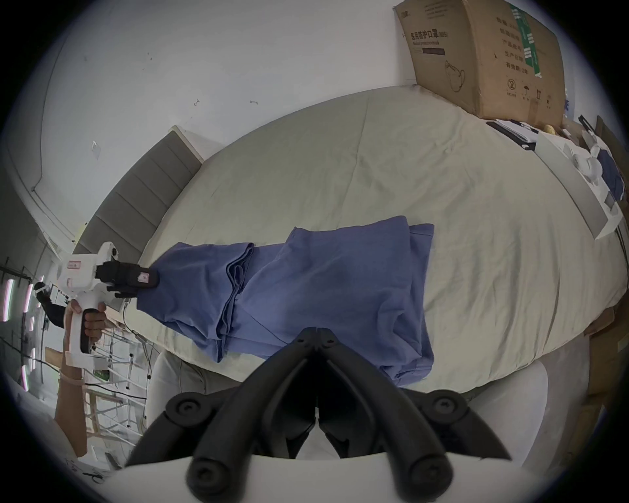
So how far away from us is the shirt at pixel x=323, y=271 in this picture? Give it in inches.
About 9 inches
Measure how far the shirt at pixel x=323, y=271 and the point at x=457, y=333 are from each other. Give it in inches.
About 7 inches
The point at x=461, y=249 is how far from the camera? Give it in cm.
About 19 centimeters
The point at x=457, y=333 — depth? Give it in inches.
About 6 inches
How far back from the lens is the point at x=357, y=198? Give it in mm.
About 296 millimeters
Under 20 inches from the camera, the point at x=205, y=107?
No
